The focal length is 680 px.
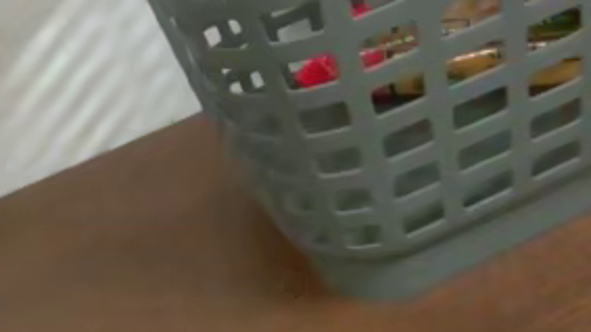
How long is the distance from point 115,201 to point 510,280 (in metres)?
0.308

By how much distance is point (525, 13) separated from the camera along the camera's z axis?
0.907 feet

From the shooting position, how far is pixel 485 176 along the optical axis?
12.51 inches

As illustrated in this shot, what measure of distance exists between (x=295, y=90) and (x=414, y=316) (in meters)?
0.141

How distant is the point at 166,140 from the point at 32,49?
0.139 m

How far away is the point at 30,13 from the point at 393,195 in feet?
1.240

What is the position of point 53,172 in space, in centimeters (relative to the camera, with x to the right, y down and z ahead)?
(-22.2, 0.6, 60.0)

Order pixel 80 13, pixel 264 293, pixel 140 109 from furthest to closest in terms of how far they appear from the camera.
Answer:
pixel 140 109 → pixel 80 13 → pixel 264 293

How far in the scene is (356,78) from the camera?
264 millimetres

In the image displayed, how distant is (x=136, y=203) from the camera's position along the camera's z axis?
1.697ft

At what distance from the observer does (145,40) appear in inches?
22.84

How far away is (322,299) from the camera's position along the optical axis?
1.216ft

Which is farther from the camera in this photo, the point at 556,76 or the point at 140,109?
the point at 140,109

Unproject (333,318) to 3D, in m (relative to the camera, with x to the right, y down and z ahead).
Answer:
(0.018, 0.079, 0.358)

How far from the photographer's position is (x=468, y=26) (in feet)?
0.931

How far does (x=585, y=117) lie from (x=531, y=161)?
3.1 centimetres

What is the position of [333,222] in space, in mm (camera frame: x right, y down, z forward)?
(16, 26, 313)

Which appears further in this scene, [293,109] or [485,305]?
[485,305]

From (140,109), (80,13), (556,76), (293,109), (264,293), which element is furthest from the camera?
(140,109)

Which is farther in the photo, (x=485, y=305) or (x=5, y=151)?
(x=5, y=151)

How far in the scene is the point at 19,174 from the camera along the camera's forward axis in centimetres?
59.0

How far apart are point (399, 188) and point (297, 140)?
0.057 metres

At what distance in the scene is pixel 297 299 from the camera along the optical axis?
0.376 m
